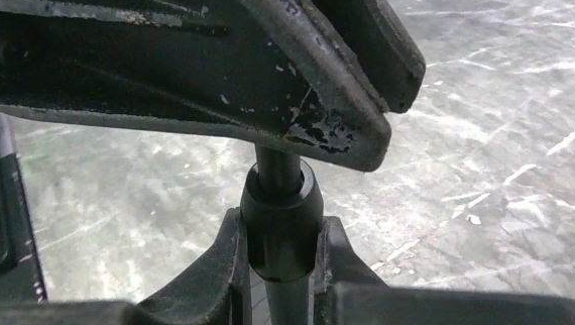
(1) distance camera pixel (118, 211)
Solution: About 12.8 inches.
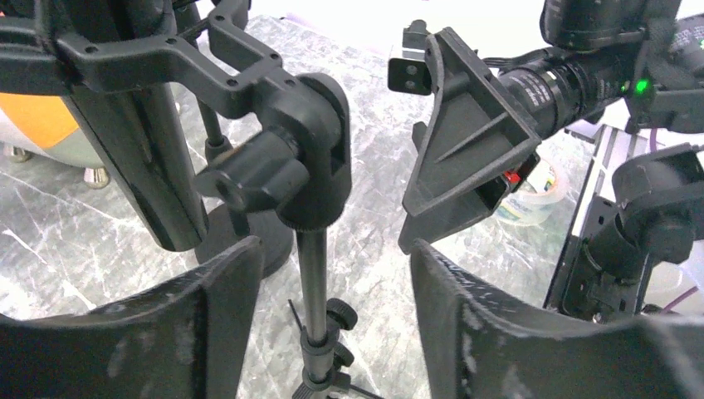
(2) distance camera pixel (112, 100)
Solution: About 4.9 inches.
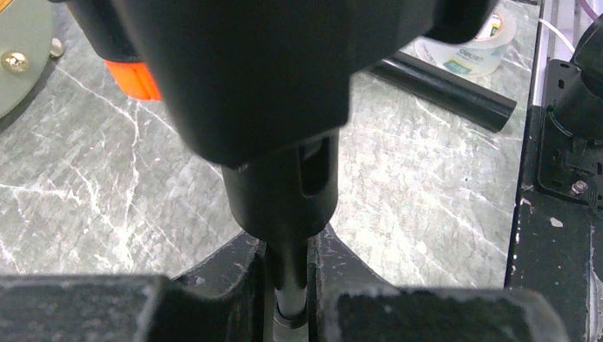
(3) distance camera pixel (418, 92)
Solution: About 16.6 inches.
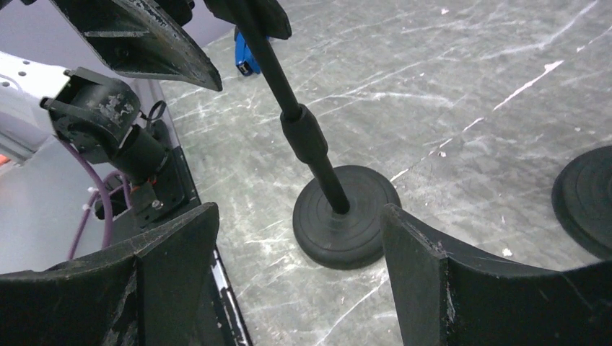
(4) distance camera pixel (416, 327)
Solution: About 3.9 inches.
